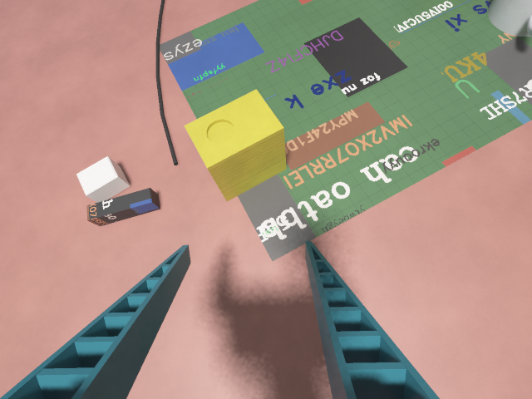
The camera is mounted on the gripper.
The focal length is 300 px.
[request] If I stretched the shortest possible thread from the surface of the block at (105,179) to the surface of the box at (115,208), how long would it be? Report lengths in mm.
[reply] 8 millimetres
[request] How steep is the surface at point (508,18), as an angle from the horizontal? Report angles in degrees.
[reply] 88 degrees
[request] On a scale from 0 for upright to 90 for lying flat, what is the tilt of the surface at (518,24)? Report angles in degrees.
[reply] 2 degrees
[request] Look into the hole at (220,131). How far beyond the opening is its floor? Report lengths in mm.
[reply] 3 millimetres
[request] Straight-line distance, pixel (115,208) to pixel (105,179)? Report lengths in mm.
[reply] 30 millimetres
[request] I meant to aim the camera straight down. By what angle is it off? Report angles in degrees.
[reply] 22 degrees
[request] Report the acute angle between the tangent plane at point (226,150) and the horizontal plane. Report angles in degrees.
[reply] 0 degrees
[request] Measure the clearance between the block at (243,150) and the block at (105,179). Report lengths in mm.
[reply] 79 millimetres
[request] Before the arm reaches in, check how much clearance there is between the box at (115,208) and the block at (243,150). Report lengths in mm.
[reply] 55 millimetres
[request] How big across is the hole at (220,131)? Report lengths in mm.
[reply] 22 millimetres
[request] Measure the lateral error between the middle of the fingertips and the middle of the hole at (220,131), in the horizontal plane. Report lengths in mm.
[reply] 102 millimetres
